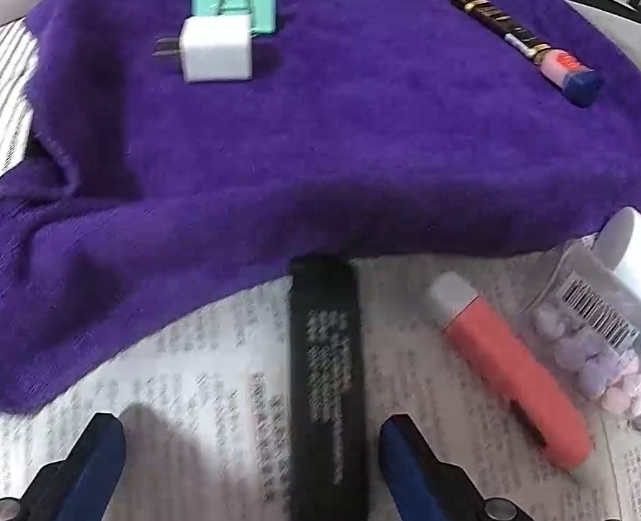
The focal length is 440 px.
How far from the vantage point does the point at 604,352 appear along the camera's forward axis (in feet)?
0.394

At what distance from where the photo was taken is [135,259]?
109 millimetres

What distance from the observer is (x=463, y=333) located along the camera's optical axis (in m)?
0.132

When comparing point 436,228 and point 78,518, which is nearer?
point 78,518

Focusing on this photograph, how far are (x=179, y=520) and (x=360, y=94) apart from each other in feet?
0.597

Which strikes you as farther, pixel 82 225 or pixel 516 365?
pixel 516 365

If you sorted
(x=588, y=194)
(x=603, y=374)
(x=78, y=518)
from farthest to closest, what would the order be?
(x=588, y=194), (x=603, y=374), (x=78, y=518)

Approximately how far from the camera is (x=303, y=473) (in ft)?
0.344

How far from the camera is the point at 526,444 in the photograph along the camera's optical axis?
0.124 meters

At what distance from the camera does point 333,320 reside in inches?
5.00

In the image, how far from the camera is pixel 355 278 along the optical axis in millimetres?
135

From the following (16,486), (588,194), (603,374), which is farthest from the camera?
(588,194)

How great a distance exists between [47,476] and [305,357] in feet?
0.243

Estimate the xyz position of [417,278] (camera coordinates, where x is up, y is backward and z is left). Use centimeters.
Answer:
(-0.6, -15.0, -3.3)

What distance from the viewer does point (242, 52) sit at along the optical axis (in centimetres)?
17.3

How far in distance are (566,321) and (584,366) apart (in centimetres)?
1.9

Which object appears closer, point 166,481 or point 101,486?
point 101,486

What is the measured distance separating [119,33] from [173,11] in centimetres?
3.5

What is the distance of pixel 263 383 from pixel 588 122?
23.3 centimetres

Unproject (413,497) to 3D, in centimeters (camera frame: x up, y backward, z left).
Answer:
(-5.2, -8.8, -2.3)

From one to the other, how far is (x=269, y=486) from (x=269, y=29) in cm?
20.9

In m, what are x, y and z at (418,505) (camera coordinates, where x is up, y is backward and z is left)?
(-0.052, -0.084, -0.023)

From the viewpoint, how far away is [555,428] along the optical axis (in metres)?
0.117
